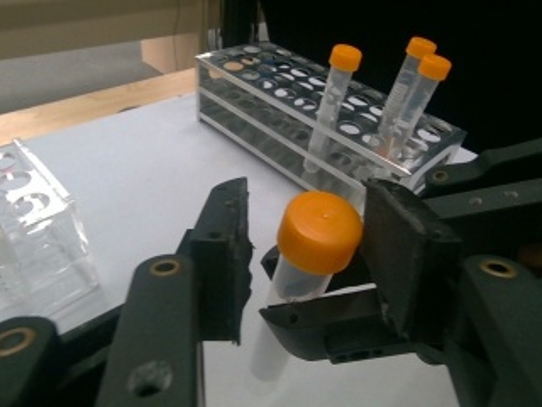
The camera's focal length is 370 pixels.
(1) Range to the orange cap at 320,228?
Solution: 94 millimeters
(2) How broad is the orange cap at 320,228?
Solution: 20 millimeters
